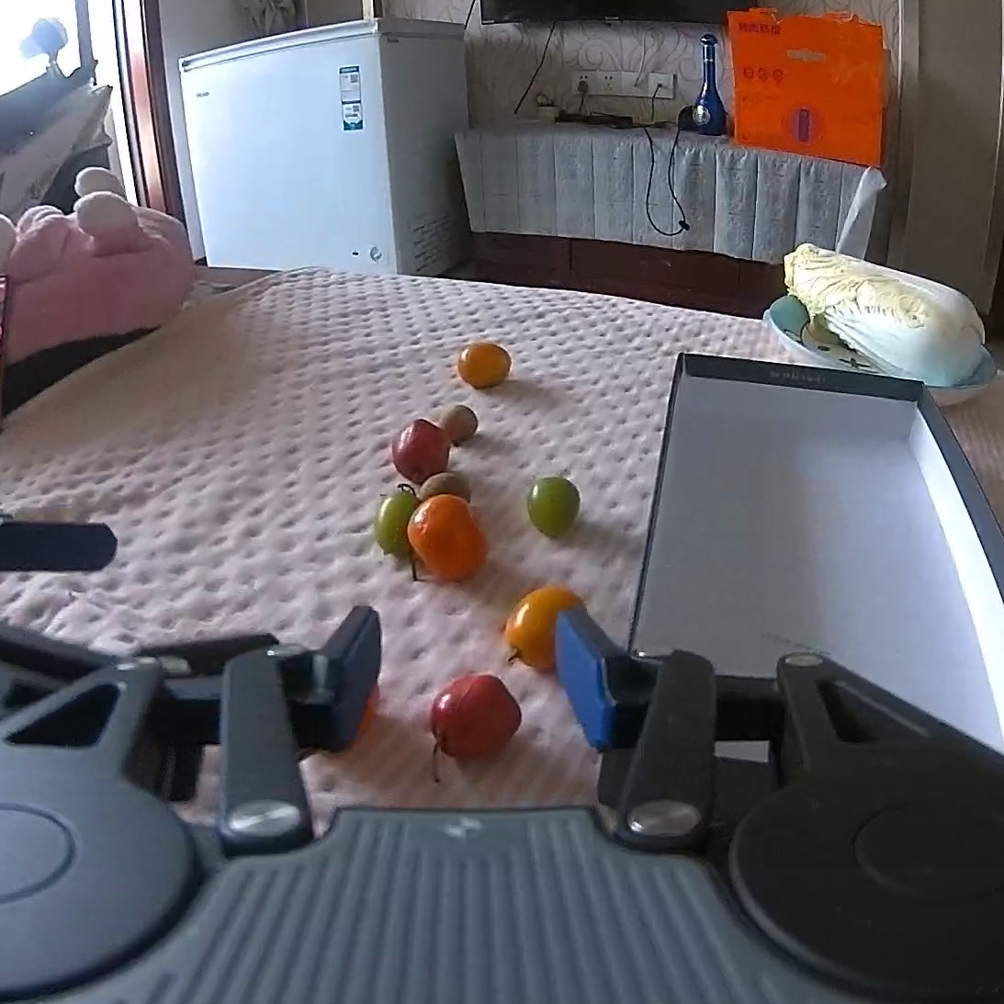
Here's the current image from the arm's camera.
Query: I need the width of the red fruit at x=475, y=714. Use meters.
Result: ~0.033 m
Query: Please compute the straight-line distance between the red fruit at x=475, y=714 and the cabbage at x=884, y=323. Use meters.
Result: ~0.426 m
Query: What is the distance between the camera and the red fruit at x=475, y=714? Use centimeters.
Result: ~22.4 cm
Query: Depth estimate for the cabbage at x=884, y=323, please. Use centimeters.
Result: ~44.1 cm
